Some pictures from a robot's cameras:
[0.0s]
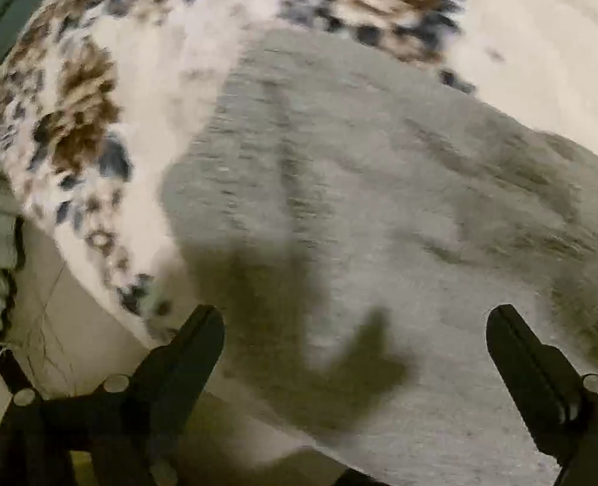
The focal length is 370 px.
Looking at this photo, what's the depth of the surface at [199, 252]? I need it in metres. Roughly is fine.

Along the camera's viewing axis, the surface at [199, 252] is 0.28 meters out.

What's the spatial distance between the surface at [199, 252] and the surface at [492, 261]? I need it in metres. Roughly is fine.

The straight-line distance between the surface at [199, 252] and the surface at [492, 261] is 0.21 meters.

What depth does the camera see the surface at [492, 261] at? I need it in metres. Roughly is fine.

The depth at the surface at [492, 261] is 0.20 meters.

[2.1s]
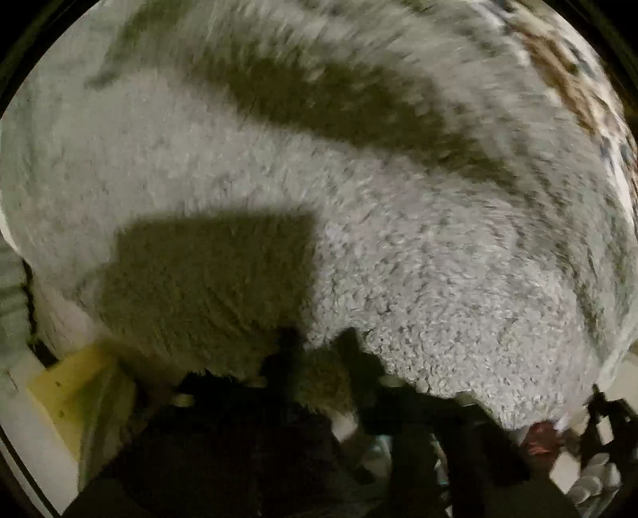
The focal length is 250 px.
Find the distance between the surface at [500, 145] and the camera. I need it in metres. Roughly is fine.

By my estimate, the surface at [500, 145] is 0.10 meters from the camera.

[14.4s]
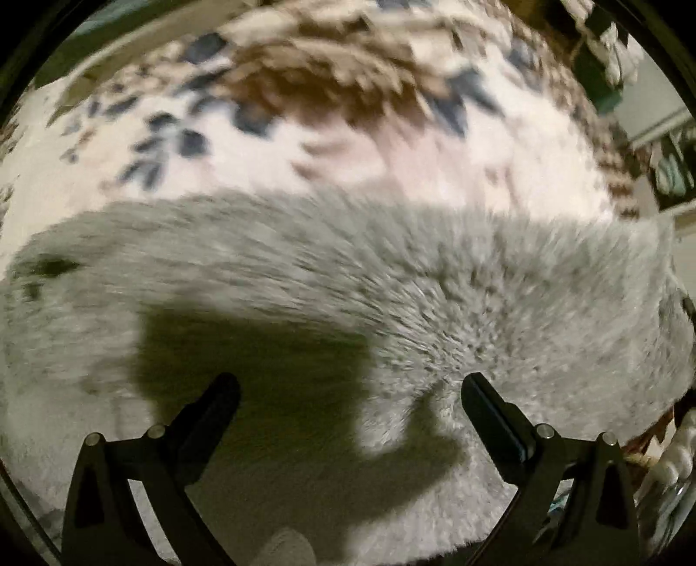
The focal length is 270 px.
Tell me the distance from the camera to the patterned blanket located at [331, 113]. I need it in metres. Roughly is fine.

From the lens, the patterned blanket located at [331, 113] is about 0.11 meters away.

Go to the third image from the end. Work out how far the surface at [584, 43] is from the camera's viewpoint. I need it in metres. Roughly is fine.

The surface at [584, 43] has a depth from the camera of 0.20 meters.

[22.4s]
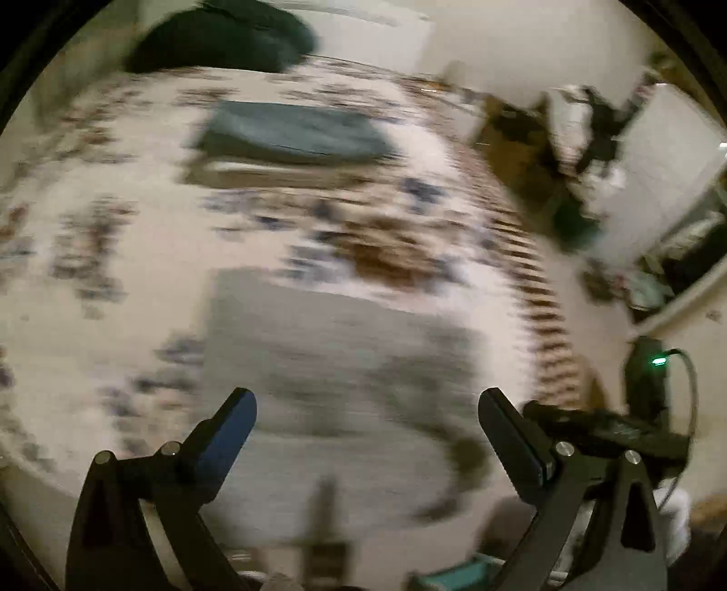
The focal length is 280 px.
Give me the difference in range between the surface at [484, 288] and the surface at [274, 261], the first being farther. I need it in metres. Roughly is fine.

Along the optical axis, the surface at [484, 288] lies beyond the surface at [274, 261] by 0.09 meters.

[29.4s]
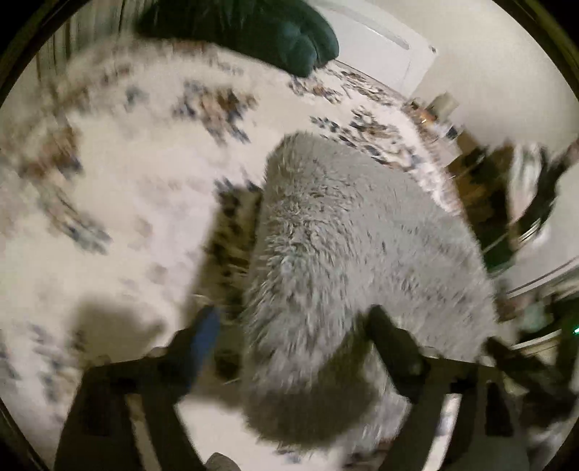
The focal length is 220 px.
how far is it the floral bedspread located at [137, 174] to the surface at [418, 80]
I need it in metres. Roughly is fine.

The distance separating the floral bedspread located at [137, 174] and the surface at [418, 80] is roughly 1.69 meters.

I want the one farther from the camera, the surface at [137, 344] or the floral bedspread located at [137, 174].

Of the surface at [137, 344] and the floral bedspread located at [137, 174], the camera is farther from the floral bedspread located at [137, 174].

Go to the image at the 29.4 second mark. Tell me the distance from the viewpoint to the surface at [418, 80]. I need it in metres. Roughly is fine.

The surface at [418, 80] sits 1.03 meters from the camera.

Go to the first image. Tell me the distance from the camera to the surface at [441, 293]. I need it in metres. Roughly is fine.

The z-distance from the camera to the surface at [441, 293] is 0.21 meters.

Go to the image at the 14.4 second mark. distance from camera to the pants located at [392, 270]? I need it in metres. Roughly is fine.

The camera sees the pants located at [392, 270] at a depth of 0.11 meters.

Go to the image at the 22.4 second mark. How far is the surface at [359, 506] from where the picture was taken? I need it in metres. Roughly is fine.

The distance between the camera and the surface at [359, 506] comes out to 0.27 meters.

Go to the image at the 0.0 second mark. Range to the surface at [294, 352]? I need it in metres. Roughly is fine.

The distance between the camera and the surface at [294, 352] comes out to 0.24 meters.

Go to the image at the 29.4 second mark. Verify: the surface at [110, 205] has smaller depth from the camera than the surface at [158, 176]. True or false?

true

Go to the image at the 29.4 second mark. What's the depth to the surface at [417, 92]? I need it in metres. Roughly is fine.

The z-distance from the camera to the surface at [417, 92] is 1.16 meters.

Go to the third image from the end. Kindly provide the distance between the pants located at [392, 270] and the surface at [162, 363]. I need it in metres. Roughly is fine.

distance from the pants located at [392, 270] to the surface at [162, 363] is roughly 0.12 meters

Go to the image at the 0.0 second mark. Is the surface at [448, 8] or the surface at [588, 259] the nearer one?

Of the surface at [448, 8] and the surface at [588, 259], nearest the camera position is the surface at [588, 259].

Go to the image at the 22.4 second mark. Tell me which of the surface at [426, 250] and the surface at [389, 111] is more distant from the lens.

Between the surface at [426, 250] and the surface at [389, 111], the object deeper in the scene is the surface at [389, 111].

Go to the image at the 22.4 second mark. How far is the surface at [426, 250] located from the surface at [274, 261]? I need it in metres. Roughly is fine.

The straight-line distance between the surface at [426, 250] and the surface at [274, 261] is 0.25 meters.

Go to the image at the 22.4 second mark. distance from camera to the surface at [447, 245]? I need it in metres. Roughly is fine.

The surface at [447, 245] is at a depth of 0.49 meters.

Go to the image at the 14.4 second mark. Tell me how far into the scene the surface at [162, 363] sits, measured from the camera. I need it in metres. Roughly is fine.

The camera sees the surface at [162, 363] at a depth of 0.10 meters.

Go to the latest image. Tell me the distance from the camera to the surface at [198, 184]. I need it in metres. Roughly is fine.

The camera sees the surface at [198, 184] at a depth of 0.31 meters.

